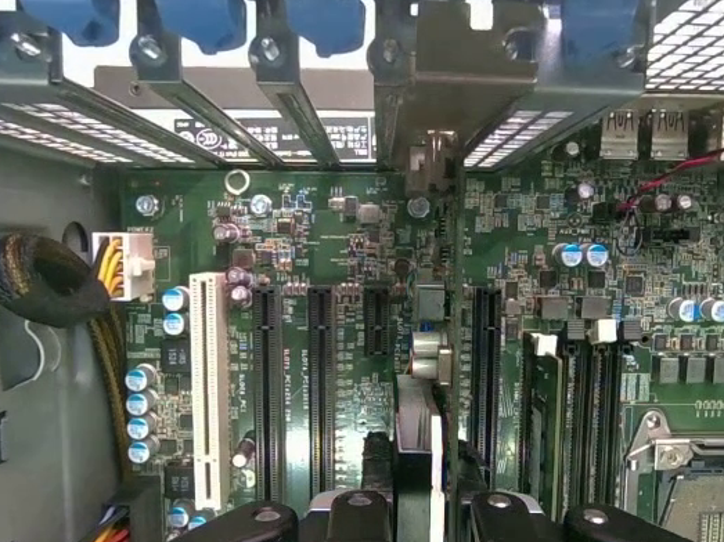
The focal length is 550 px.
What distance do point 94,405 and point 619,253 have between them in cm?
20.2

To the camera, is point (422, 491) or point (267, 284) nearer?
point (422, 491)

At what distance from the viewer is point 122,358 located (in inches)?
8.15

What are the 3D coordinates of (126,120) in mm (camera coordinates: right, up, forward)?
(-53, 34, 127)

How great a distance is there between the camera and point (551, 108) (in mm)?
105

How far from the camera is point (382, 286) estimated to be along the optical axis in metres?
0.199

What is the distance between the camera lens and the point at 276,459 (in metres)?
0.207

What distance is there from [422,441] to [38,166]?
14.0 centimetres

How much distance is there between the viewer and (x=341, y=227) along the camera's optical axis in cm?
20.5

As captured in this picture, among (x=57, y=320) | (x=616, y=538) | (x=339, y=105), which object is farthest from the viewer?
(x=57, y=320)

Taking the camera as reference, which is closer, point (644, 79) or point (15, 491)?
point (644, 79)

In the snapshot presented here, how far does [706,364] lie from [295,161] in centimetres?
17.2

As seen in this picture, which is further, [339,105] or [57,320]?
[57,320]

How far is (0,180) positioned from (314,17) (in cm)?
11.6

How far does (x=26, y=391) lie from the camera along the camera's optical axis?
0.165 m

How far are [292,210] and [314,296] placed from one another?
0.033m

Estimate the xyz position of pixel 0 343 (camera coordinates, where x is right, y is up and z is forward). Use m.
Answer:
(-0.100, -0.020, 0.155)

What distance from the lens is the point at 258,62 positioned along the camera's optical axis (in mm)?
95

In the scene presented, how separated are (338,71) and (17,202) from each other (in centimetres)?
11.6

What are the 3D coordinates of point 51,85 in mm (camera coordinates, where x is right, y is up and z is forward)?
(-54, 32, 98)

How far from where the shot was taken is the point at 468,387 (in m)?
0.203

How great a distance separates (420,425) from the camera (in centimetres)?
13.7

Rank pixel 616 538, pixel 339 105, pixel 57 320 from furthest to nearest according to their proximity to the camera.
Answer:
1. pixel 57 320
2. pixel 339 105
3. pixel 616 538
